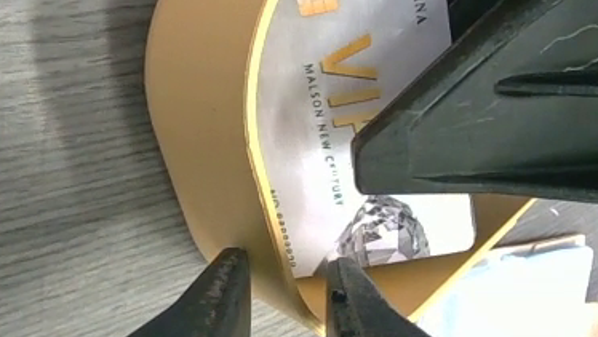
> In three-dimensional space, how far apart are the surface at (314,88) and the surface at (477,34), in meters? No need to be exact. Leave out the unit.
0.04
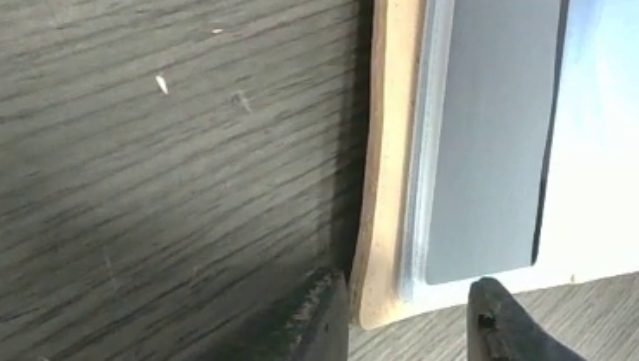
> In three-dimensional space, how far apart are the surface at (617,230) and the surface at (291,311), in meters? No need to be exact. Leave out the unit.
0.15
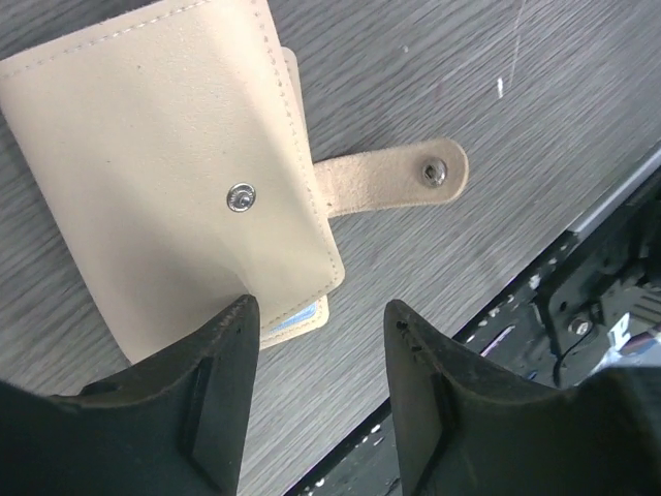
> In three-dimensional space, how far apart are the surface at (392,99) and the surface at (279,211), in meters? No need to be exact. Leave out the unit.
0.07
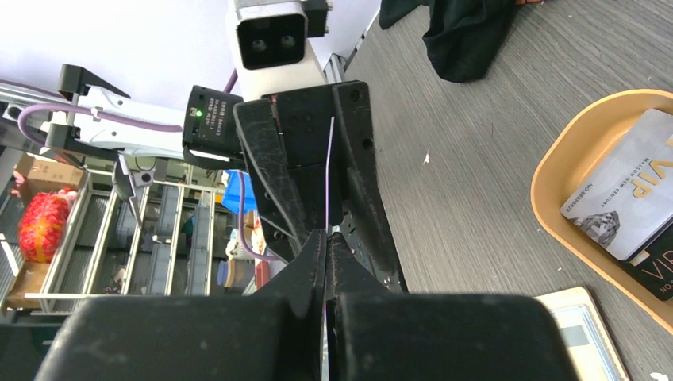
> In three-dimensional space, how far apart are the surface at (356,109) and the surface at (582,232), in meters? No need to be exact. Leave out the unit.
0.18
